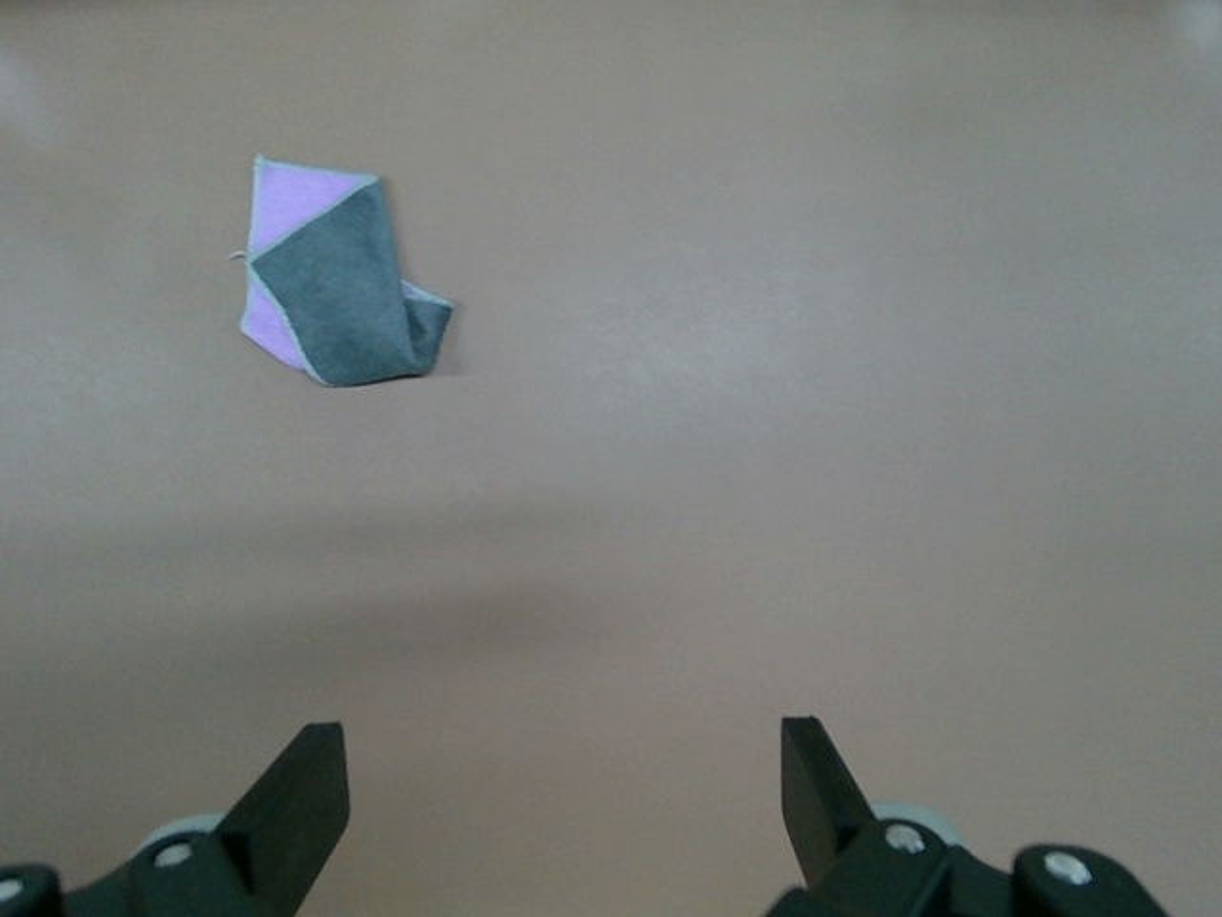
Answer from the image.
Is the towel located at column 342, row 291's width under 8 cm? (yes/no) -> No
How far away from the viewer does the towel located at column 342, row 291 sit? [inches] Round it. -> 24
